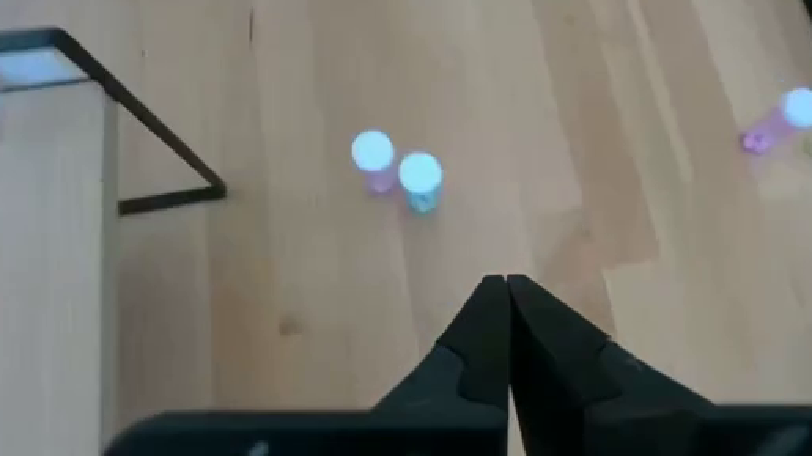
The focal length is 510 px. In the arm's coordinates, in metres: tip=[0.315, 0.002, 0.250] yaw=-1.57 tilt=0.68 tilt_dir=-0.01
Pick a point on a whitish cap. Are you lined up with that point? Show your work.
Whitish cap: pixel (370, 145)
Going straight down, the gripper lands at: (462, 353)
Offset right in the image: about -0.062 m
Offset up in the image: about 0.127 m
Image right, in the arm's axes = (cos(yaw), sin(yaw)) = (cos(-1.57), sin(-1.57)) = (0.001, -1.000)
Image up, in the arm's axes = (-sin(yaw), cos(yaw)) = (1.000, 0.001)
Move = offset right * image right + offset up * image up = -0.062 * (0.001, -1.000) + 0.127 * (1.000, 0.001) = (0.127, 0.062) m
Target = tip + move = (0.315, 0.002) + (0.127, 0.062) = (0.442, 0.064) m
Distance to move = sqrt(0.127^2 + 0.062^2) = 0.141 m
Lined up (within 0.02 m)? 0.141 >= 0.02, so no
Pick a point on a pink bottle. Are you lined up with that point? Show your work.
Pink bottle: pixel (797, 114)
Going straight down, the gripper lands at: (462, 353)
Offset right in the image: about 0.230 m
Offset up in the image: about 0.158 m
Image right, in the arm's axes = (cos(yaw), sin(yaw)) = (cos(-1.57), sin(-1.57)) = (0.001, -1.000)
Image up, in the arm's axes = (-sin(yaw), cos(yaw)) = (1.000, 0.001)
Move = offset right * image right + offset up * image up = 0.230 * (0.001, -1.000) + 0.158 * (1.000, 0.001) = (0.158, -0.230) m
Target = tip + move = (0.315, 0.002) + (0.158, -0.230) = (0.473, -0.228) m
Distance to move = sqrt(0.158^2 + (-0.230)^2) = 0.279 m
Lined up (within 0.02 m)? 0.279 >= 0.02, so no
